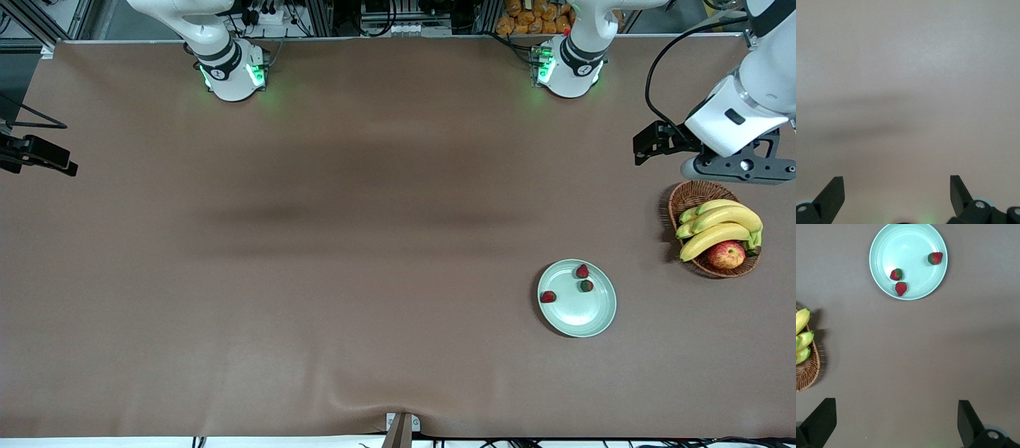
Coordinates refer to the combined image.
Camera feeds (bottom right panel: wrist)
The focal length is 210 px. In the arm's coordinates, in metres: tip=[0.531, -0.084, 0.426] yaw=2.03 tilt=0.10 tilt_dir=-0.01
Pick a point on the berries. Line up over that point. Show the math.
Berries: at (935, 258)
Going straight down, the gripper lands at: (913, 328)
Error right in the image ≈ 0.060 m
Error up in the image ≈ 0.181 m
Image right, in the arm's axes = (cos(yaw), sin(yaw)) = (cos(2.03), sin(2.03)) = (-0.443, 0.896)
Image up, in the arm's axes = (-sin(yaw), cos(yaw)) = (-0.896, -0.443)
Move = error right * image right + error up * image up = 0.060 * (-0.443, 0.896) + 0.181 * (-0.896, -0.443) = (-0.189, -0.026) m
Goal = tip + move = (0.531, -0.084) + (-0.189, -0.026) = (0.342, -0.110) m
Length of the move = sqrt((-0.189)^2 + (-0.026)^2) = 0.191 m
Lined up before moving (within 0.02 m)? 0.191 >= 0.02, so no
